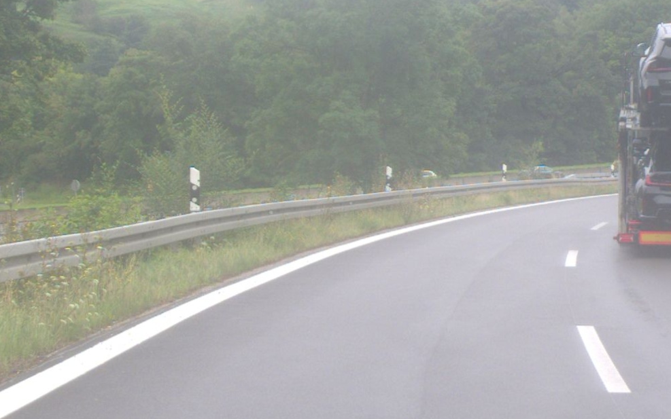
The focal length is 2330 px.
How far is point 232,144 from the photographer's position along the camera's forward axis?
107 ft

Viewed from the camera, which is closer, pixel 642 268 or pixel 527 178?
pixel 642 268

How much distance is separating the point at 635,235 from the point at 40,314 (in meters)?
19.1

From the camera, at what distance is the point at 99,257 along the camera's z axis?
841 inches

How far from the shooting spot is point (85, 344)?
60.9ft

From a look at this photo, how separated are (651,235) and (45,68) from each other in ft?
32.1

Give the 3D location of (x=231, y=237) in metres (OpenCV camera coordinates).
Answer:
(-1.49, 0.40, 33.57)

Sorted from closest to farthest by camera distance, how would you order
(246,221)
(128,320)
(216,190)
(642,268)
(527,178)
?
(128,320) < (216,190) < (246,221) < (642,268) < (527,178)

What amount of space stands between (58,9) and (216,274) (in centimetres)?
1240

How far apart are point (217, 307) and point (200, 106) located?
33.0ft

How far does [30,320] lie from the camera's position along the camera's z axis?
1737 centimetres

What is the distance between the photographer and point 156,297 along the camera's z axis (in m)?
22.4

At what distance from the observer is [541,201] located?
77.1m

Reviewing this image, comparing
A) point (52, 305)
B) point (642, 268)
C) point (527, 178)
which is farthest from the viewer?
point (527, 178)

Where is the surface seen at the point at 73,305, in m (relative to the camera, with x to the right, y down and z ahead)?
(-2.17, 0.79, 19.31)

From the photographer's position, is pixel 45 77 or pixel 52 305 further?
pixel 45 77

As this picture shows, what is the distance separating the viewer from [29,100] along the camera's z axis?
36.6 meters

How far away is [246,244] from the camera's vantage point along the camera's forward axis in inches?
1301

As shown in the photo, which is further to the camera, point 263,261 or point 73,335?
point 263,261

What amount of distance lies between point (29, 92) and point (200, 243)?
7286 millimetres

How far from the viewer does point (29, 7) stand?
36643 millimetres

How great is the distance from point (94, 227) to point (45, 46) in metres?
13.0

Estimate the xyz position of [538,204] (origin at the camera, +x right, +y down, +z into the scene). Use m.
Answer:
(6.28, -0.17, 72.18)
